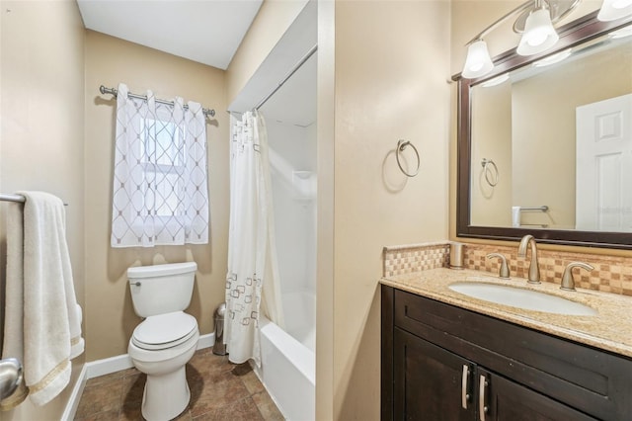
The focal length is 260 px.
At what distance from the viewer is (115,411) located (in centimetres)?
155

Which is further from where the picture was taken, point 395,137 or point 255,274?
point 255,274

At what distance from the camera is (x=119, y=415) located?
1521mm

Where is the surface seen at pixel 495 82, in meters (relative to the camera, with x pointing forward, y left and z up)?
(1.31, -0.92, 0.66)

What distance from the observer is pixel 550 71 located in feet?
3.71

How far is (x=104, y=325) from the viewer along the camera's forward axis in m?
1.95

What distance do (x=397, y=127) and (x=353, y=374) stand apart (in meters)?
1.12

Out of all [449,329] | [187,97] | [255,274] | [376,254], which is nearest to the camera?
[449,329]

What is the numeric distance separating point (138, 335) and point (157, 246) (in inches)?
29.2

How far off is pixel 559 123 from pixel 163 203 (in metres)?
2.46

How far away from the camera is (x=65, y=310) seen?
87 centimetres

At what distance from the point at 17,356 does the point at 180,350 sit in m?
0.86

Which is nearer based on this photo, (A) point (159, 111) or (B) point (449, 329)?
(B) point (449, 329)

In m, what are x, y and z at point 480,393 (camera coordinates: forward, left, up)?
(0.79, -0.50, -0.56)

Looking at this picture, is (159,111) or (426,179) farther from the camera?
(159,111)

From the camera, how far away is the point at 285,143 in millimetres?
2611

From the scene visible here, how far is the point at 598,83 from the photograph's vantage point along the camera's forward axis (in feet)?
3.32

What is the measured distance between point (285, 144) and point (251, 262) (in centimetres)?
129

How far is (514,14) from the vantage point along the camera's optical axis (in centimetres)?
114

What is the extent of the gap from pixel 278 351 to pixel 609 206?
5.54 feet

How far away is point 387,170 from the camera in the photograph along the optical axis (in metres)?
1.18

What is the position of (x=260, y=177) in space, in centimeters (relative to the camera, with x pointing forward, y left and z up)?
(188, 41, 24)

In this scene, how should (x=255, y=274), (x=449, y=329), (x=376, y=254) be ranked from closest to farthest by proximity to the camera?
(x=449, y=329), (x=376, y=254), (x=255, y=274)
